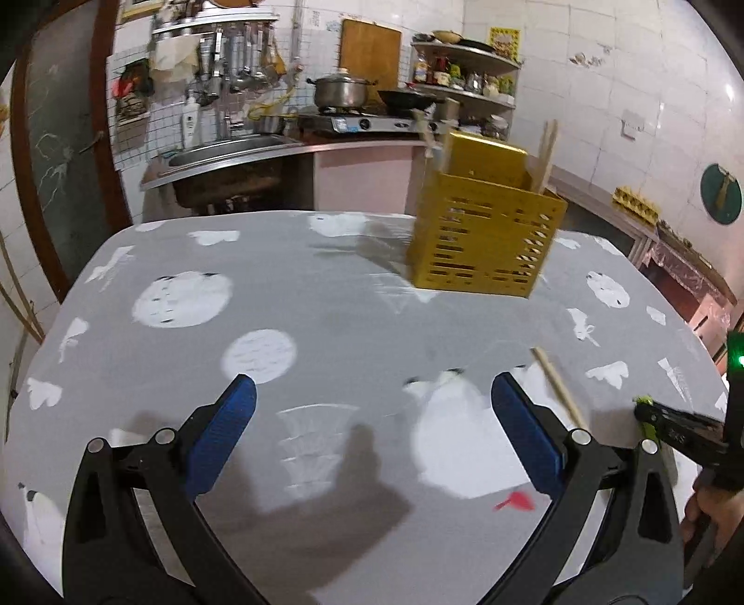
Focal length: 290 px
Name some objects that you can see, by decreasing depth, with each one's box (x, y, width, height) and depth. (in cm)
black frying pan: [377, 89, 61, 21]; 119.3 cm
gas stove: [298, 106, 145, 31]; 103.8 cm
metal ladle: [248, 27, 23, 67]; 99.1 cm
silver cooking pot: [306, 68, 71, 40]; 98.2 cm
metal sink: [167, 134, 134, 34]; 90.8 cm
white bottle: [181, 93, 19, 56]; 87.2 cm
yellow utensil holder: [407, 171, 160, 126]; 27.1 cm
wooden chopstick: [531, 346, 57, 85]; 21.1 cm

